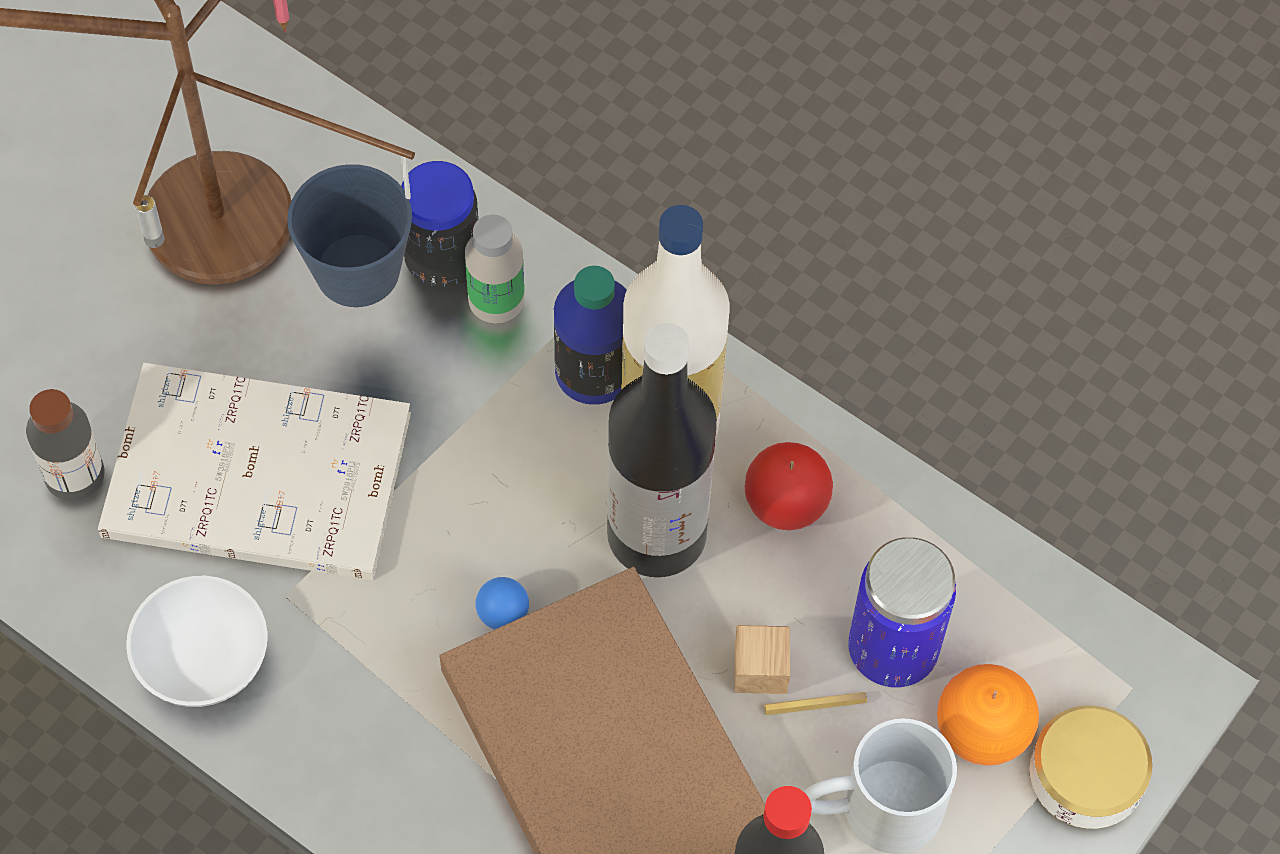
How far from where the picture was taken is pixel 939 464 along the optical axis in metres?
3.047

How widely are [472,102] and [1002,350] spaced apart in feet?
2.173

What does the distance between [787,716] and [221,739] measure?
41.5cm

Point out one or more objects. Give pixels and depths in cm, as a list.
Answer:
- jar [440, 222]: 218.3 cm
- cup [351, 232]: 217.9 cm

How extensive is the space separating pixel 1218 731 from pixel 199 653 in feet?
2.477

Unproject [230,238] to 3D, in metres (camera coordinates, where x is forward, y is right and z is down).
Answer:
(2.272, -0.325, -0.149)

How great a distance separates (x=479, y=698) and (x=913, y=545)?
33.4cm

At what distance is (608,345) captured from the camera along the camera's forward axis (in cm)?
214.3

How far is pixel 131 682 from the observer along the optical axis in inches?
83.31

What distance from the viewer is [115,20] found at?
6.680 feet

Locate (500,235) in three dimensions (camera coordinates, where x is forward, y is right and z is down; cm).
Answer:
(217.3, -10.6, -14.5)

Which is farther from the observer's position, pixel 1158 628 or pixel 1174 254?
pixel 1174 254

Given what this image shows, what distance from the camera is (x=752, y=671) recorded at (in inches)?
82.07

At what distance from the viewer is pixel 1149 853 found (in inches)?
112.43

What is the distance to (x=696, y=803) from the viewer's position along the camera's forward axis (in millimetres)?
2045

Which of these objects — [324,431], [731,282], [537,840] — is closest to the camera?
[537,840]

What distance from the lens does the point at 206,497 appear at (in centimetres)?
216.6

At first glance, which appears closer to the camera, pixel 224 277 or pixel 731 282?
pixel 224 277
